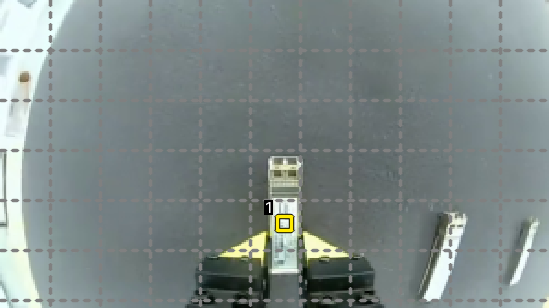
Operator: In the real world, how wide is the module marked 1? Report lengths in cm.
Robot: 1.4
